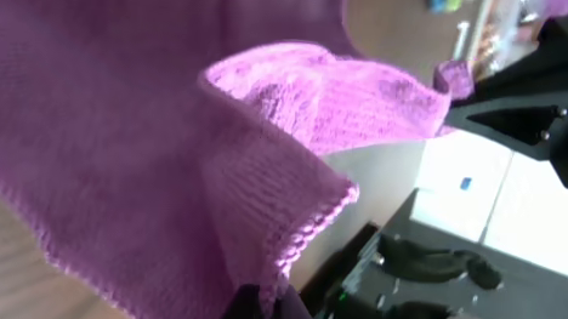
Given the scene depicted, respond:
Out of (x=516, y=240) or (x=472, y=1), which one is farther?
(x=516, y=240)

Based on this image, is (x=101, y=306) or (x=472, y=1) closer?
(x=101, y=306)

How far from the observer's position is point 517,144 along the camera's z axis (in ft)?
0.861

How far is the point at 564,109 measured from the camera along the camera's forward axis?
0.778ft

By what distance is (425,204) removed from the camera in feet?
11.063

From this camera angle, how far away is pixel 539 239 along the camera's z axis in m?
3.089

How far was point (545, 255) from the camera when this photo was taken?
10.292 feet

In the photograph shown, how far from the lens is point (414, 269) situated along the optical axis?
2.078 meters

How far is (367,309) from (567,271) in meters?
3.423

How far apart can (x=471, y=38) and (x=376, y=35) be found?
0.756 m

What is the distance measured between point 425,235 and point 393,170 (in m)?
2.893

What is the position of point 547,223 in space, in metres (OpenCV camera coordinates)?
(1.952, 0.477, 3.001)

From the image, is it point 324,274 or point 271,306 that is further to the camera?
point 324,274

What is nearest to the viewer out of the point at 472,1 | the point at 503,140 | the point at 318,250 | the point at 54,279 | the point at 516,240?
the point at 54,279

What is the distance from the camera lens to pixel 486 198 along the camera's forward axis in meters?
3.118

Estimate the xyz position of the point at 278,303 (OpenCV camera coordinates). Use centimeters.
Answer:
(-0.1, 2.9, 8.0)

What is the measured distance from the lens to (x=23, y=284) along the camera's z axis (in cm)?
16.2

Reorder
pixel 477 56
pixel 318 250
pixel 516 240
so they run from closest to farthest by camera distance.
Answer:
pixel 318 250 → pixel 477 56 → pixel 516 240

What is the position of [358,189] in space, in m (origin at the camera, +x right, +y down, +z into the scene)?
(0.107, 0.044, 0.576)

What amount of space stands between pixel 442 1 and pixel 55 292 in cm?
62.0

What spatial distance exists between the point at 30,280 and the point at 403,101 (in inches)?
8.31

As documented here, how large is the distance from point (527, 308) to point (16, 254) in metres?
3.589

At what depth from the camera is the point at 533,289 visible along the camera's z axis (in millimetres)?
3096
